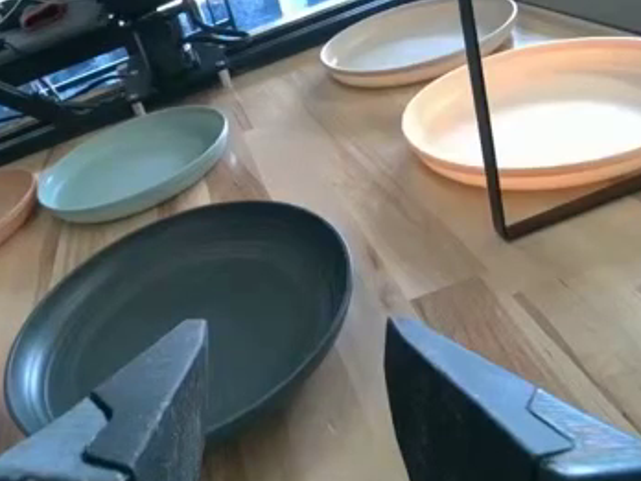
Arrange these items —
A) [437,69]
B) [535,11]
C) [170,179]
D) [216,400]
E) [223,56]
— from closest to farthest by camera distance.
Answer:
[216,400] < [170,179] < [437,69] < [535,11] < [223,56]

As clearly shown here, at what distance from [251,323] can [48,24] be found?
2.968 ft

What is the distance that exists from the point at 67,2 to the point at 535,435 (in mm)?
1182

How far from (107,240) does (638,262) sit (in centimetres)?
35.3

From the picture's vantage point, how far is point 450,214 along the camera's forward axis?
1.226 ft

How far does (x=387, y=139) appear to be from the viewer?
47.6cm

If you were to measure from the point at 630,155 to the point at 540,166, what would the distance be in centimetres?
4.5

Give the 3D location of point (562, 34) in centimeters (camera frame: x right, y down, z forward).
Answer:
(20.9, -18.1, 55.3)

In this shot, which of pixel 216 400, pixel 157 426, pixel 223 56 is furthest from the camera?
pixel 223 56

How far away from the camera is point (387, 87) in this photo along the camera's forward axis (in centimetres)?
55.8

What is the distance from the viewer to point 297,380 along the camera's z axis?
0.845ft

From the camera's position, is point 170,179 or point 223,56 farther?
point 223,56

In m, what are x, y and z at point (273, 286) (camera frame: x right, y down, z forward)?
(-0.029, 0.027, 0.350)

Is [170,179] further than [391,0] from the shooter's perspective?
No

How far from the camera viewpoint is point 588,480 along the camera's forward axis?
0.058m

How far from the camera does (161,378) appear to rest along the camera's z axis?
0.249ft

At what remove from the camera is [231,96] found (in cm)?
65.6

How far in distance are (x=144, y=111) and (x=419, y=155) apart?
15.98 inches

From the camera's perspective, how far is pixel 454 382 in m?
0.079

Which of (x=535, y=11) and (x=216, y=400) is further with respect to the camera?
(x=535, y=11)

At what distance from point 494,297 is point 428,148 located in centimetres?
13.1

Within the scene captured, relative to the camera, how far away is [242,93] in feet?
2.133

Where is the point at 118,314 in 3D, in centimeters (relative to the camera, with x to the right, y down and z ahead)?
(-12.6, 4.6, 36.0)
